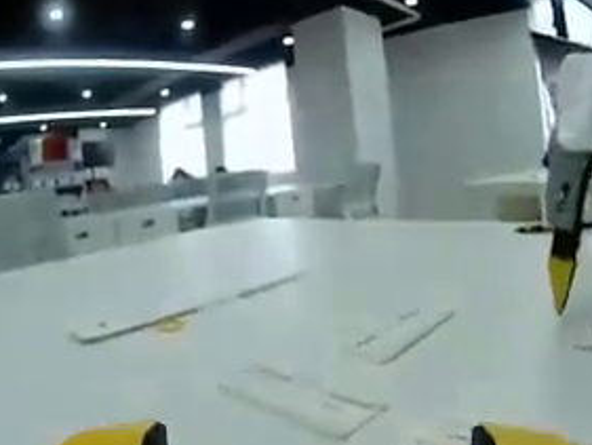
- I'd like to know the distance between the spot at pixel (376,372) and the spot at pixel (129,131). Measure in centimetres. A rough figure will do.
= 638
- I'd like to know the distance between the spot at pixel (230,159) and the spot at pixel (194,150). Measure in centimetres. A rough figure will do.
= 53
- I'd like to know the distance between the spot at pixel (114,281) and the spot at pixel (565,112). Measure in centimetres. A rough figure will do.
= 69
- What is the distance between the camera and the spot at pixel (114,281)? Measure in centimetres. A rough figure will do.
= 71
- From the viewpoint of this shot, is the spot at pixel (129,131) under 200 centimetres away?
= no
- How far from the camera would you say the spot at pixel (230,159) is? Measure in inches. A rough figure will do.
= 238
